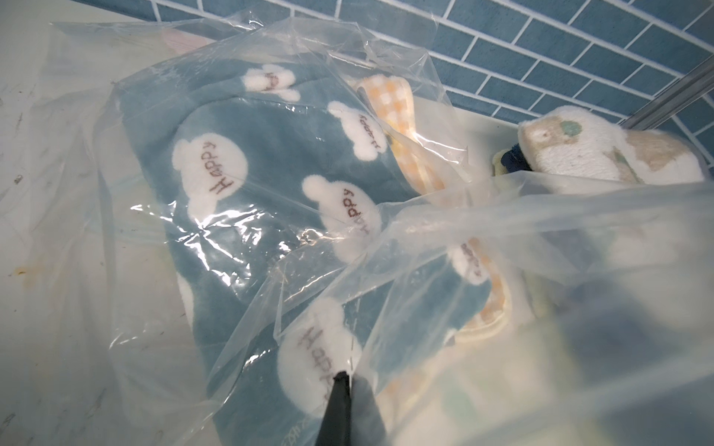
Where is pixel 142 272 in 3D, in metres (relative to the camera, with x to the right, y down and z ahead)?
(-0.164, 0.030, 0.195)

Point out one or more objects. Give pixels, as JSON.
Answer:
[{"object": "vacuum bag", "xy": [425, 247]}]

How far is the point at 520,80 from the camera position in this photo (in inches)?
16.65

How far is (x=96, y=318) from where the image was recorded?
17.7 cm

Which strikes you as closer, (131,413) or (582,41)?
(131,413)

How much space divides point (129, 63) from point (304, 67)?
0.216 m

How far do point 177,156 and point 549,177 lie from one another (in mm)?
363

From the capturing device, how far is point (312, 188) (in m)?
0.190

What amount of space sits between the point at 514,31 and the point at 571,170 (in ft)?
0.718

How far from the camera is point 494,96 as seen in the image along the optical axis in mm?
444

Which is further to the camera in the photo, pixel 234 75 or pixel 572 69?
pixel 572 69

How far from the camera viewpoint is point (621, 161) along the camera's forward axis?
0.939ft

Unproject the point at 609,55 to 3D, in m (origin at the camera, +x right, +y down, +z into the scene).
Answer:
(0.407, -0.261, 0.394)

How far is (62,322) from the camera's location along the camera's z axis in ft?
0.563

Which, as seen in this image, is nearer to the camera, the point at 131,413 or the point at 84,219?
the point at 131,413

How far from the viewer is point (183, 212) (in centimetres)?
17.1

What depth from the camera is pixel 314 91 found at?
8.73 inches

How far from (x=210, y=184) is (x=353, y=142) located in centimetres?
11.7
